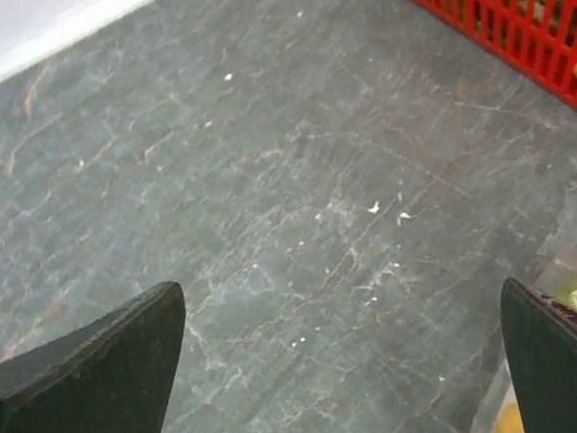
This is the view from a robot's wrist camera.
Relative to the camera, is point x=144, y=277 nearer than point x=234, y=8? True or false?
true

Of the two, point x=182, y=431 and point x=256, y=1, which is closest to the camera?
point x=182, y=431

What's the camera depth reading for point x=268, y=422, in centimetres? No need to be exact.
38

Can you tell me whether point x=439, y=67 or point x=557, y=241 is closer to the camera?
point x=557, y=241

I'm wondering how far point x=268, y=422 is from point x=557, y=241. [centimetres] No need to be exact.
25

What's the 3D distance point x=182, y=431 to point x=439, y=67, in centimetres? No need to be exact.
37

